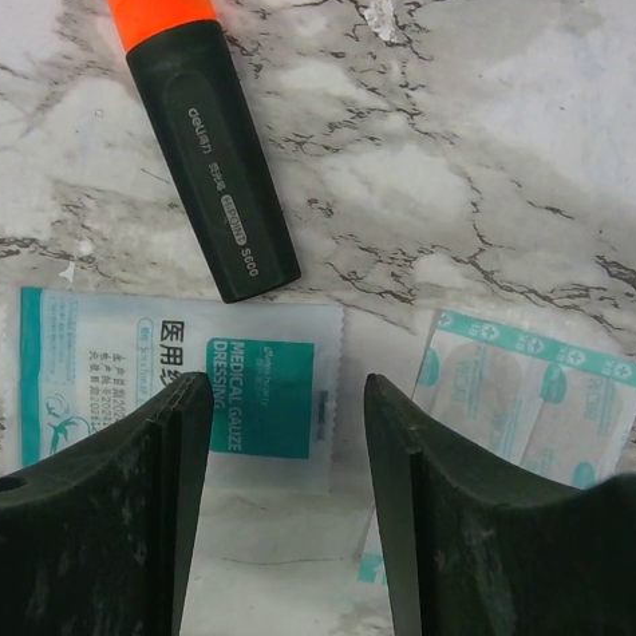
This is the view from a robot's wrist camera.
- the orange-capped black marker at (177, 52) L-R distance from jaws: 0.027 m to the left.
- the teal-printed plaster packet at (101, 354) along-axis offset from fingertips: 0.015 m.
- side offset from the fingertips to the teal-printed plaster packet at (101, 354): 0.057 m to the left.
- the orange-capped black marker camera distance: 0.135 m.
